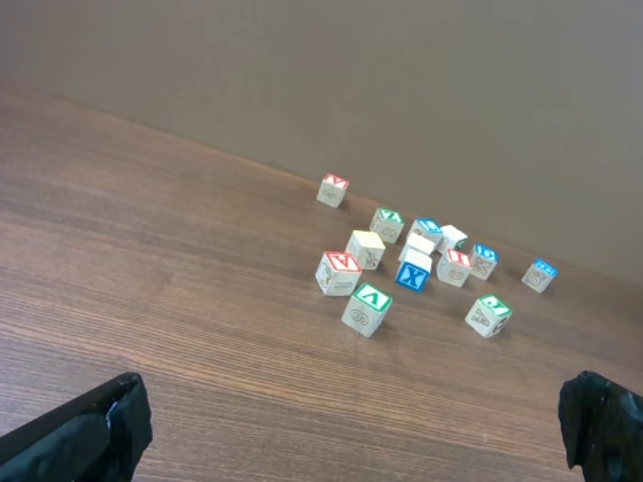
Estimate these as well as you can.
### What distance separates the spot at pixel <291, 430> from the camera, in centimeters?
Around 28.0 centimeters.

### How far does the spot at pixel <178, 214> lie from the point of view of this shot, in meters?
Around 0.449 meters.

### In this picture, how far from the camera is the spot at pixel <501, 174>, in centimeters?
Around 60.2 centimeters.

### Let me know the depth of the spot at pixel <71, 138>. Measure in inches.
Around 20.2 inches.

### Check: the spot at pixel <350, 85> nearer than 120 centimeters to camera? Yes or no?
Yes.

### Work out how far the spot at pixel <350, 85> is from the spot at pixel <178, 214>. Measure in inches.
Around 10.6 inches.

